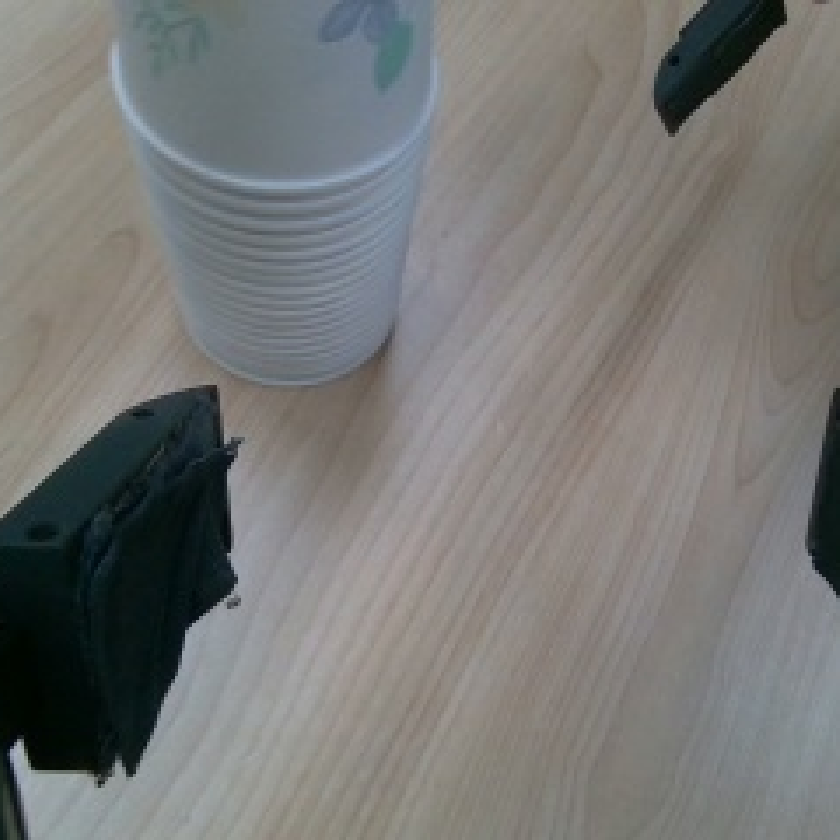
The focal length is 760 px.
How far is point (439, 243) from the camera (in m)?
0.275
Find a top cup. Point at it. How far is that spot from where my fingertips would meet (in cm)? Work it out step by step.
Where the fingertips would meet: at (509, 471), depth ≈ 11.4 cm
Top cup: at (278, 85), depth ≈ 13.9 cm
Ahead = object depth - fingertip depth = 13.9 - 11.4 = 2.5 cm
Right of the fingertips ≈ -4.0 cm
Down from the fingertips ≈ -6.9 cm
Distance = √(ahead² + right² + down²) = √(2.5² + (-4.0)² + (-6.9)²) = 8.4 cm
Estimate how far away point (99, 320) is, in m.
0.243
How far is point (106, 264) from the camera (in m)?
0.252
